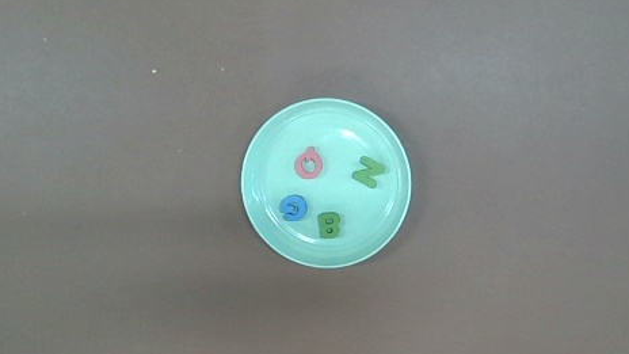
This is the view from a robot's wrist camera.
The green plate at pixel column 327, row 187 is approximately 19.8 centimeters in width.
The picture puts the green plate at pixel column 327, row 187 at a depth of 63.5 centimeters.
